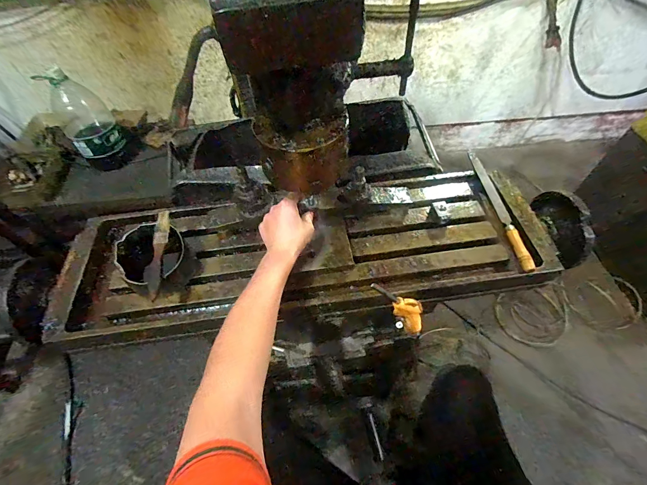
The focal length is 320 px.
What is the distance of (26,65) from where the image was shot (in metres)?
1.430

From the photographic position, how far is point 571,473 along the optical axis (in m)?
1.142

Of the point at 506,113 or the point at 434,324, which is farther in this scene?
the point at 506,113

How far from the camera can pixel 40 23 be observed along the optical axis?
128.8cm

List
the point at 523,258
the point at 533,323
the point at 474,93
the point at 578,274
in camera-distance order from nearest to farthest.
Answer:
the point at 523,258 < the point at 533,323 < the point at 578,274 < the point at 474,93

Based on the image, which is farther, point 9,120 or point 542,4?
point 9,120

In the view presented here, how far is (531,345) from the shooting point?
4.263 ft

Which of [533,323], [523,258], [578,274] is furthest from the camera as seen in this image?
[578,274]

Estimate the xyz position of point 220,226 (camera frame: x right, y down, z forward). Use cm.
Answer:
(-18.0, -2.8, 55.8)

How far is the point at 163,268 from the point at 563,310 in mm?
1507

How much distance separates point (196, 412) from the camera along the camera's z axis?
274mm

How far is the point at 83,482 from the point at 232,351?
4.250 feet

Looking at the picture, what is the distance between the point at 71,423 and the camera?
1129mm

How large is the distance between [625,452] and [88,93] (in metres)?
2.289

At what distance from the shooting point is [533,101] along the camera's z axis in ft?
5.823

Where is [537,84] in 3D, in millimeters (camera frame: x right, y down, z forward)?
(1131, -834, 1699)

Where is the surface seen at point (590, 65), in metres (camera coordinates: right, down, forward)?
(1.352, -0.895, 1.628)

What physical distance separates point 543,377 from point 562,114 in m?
1.465

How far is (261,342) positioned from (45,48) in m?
1.790

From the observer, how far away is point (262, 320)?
14.13 inches

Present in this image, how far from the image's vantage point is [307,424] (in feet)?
1.941

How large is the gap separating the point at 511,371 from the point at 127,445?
1500 mm
